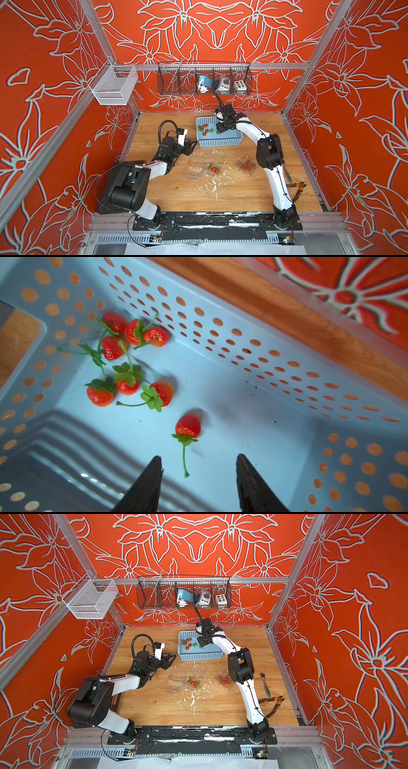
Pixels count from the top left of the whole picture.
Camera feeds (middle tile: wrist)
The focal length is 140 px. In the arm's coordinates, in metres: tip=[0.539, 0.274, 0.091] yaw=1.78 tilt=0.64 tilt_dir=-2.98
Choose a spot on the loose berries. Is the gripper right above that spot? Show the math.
Loose berries: at (112, 349)
Where the gripper would land: (198, 441)
Error right in the picture: about -0.092 m
Error up in the picture: about 0.090 m
Picture right, in the arm's axes = (cos(yaw), sin(yaw)) = (cos(1.78), sin(1.78)) = (-0.208, 0.978)
Picture up, in the arm's axes = (-sin(yaw), cos(yaw)) = (-0.978, -0.208)
Move = error right * picture right + error up * picture up = -0.092 * (-0.208, 0.978) + 0.090 * (-0.978, -0.208) = (-0.069, -0.109) m
Target = tip + move = (0.539, 0.274) + (-0.069, -0.109) = (0.470, 0.165) m
Distance to move = sqrt((-0.069)^2 + (-0.109)^2) = 0.129 m
Lined up (within 0.02 m)? 0.129 >= 0.02, so no
